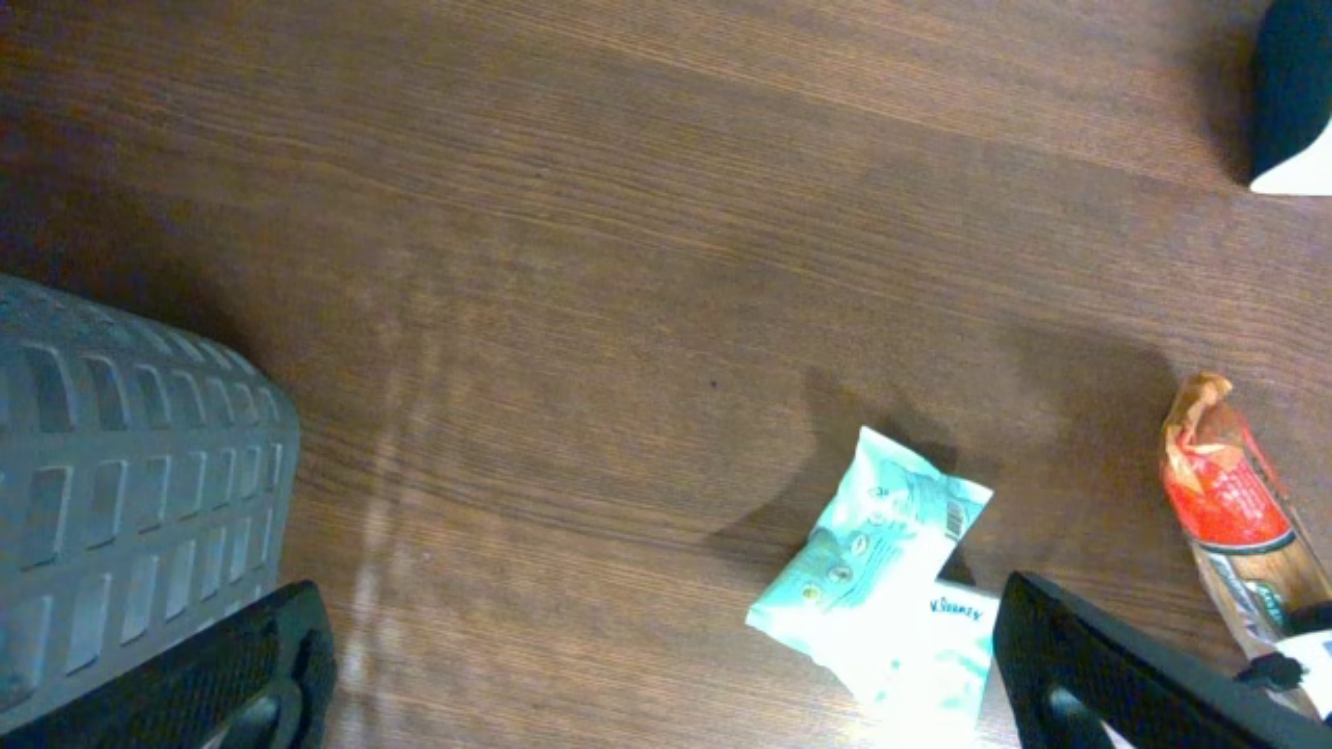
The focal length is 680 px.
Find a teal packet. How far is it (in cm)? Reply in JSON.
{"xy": [843, 600], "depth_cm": 33.7}
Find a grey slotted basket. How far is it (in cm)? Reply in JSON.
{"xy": [150, 433], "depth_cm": 22.4}
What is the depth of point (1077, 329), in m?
0.394
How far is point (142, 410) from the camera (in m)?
0.222
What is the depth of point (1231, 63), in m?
0.409
